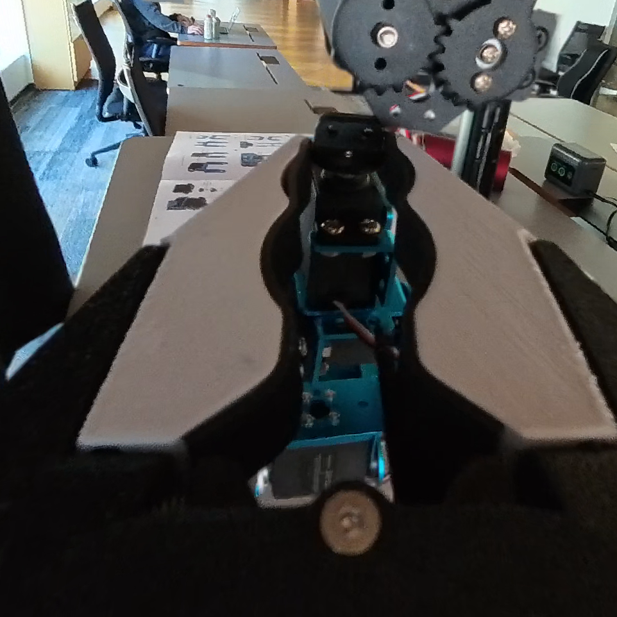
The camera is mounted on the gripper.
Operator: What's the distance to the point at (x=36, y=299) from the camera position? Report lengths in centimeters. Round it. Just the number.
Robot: 42
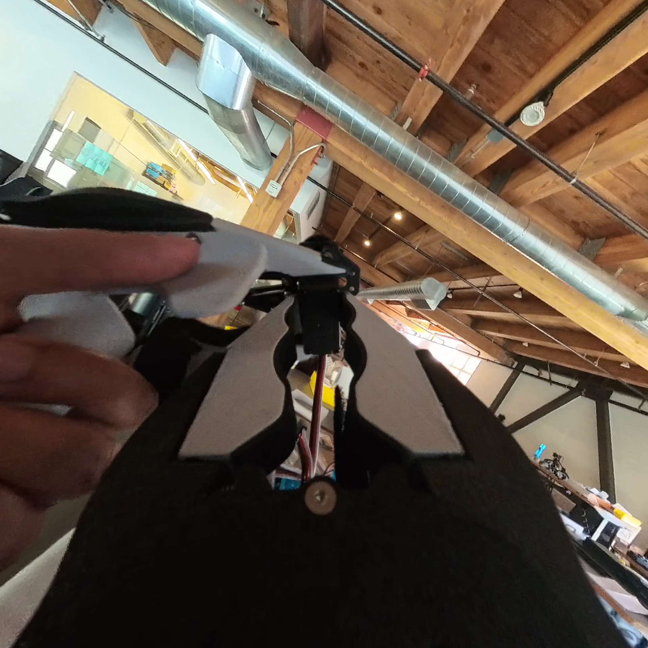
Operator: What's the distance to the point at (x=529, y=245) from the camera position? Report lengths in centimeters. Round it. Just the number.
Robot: 250
